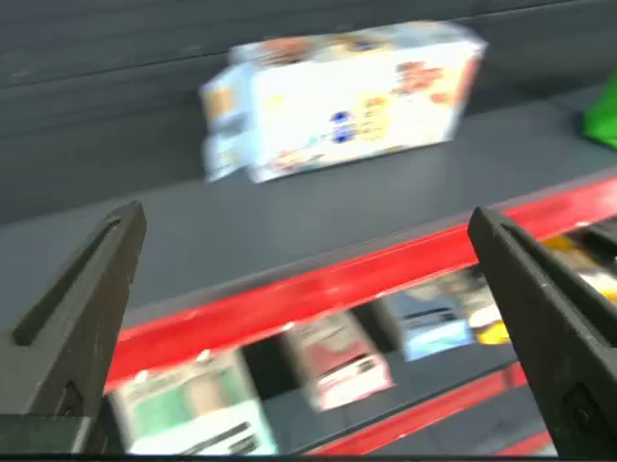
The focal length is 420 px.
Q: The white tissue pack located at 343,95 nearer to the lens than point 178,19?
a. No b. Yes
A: b.
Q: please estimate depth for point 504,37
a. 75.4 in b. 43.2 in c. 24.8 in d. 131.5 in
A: c.
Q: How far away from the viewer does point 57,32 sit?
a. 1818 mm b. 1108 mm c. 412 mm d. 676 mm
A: c.
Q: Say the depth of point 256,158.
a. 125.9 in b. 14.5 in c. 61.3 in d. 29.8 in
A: b.
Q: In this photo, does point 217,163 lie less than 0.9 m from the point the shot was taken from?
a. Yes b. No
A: a.
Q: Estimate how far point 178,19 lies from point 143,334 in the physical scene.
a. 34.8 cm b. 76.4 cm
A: a.
